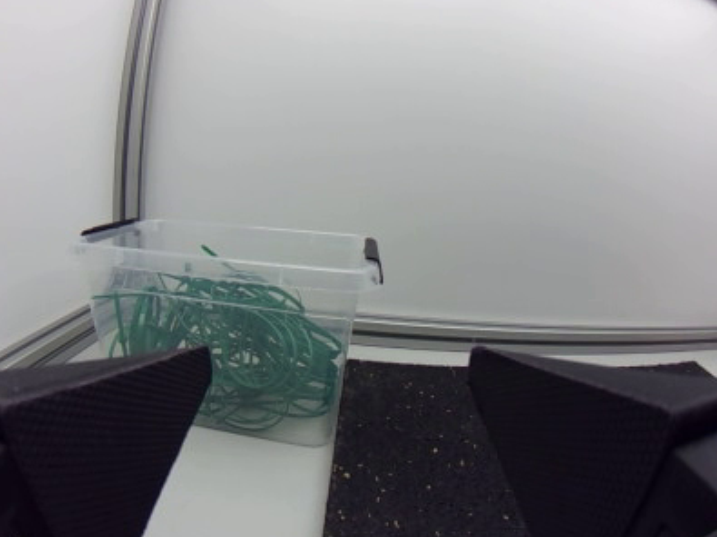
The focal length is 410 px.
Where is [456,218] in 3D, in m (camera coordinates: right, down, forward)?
(0.150, -0.075, 0.615)

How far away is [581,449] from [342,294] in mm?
250

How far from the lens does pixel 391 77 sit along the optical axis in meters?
0.567

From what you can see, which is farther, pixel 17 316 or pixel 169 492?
pixel 17 316

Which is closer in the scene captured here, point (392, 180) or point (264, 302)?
point (264, 302)

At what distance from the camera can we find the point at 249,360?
32.8 centimetres

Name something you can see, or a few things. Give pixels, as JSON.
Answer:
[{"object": "transparent plastic bin", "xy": [122, 267]}]

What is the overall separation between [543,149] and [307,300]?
480 mm

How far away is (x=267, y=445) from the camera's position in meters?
0.352

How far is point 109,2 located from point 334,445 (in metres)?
0.659

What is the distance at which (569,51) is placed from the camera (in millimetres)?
544

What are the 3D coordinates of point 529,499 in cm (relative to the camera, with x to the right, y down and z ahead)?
(4.0, 5.4, 7.9)

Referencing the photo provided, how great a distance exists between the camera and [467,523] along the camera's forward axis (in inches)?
10.04

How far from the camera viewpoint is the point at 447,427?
0.385 m

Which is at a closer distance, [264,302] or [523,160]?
[264,302]

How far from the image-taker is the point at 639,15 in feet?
1.690

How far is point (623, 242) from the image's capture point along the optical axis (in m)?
0.616

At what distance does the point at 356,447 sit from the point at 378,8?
0.592 meters
